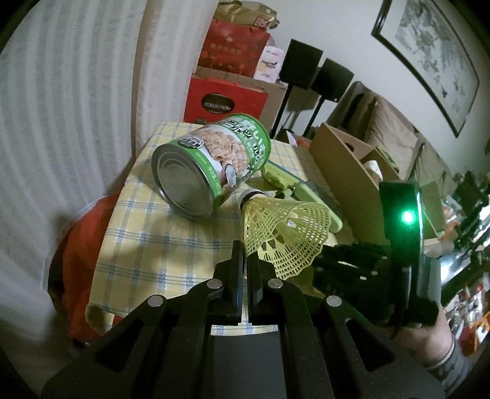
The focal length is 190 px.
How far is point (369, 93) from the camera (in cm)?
80.7
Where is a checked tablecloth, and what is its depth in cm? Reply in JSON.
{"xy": [159, 245], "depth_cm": 19.5}
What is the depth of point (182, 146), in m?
0.173
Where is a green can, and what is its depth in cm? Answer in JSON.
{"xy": [211, 166], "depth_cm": 18.0}
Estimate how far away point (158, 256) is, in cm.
18.6
